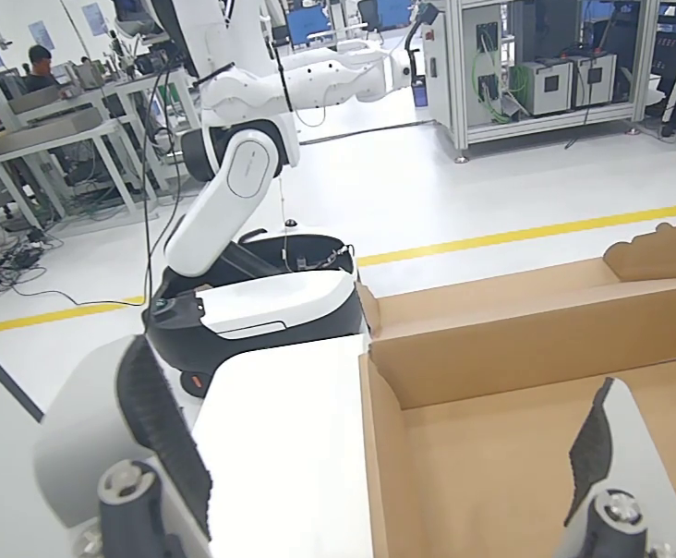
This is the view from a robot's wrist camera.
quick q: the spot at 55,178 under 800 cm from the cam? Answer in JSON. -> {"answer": true}
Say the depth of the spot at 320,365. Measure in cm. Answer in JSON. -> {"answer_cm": 45.6}
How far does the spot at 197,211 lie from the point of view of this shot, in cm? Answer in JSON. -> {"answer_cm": 134.5}
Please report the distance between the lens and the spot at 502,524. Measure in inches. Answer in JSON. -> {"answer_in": 10.0}
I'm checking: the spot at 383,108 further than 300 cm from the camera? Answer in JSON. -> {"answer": true}
